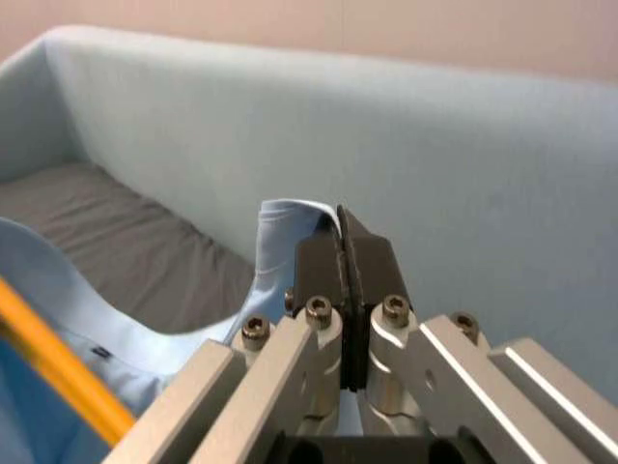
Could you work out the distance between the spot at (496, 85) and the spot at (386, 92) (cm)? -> 14.9
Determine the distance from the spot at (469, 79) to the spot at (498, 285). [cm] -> 22.4
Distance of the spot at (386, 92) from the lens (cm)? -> 49.1
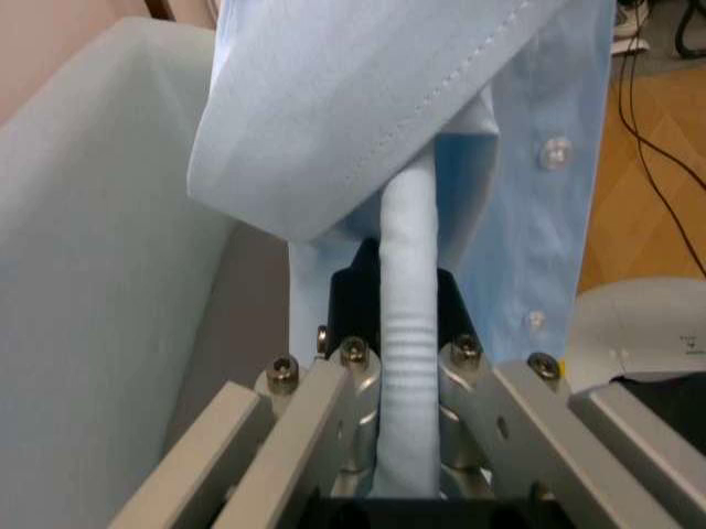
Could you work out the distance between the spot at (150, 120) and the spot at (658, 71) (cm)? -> 177.3
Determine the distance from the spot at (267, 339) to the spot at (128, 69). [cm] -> 44.5
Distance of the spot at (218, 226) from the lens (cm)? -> 83.3
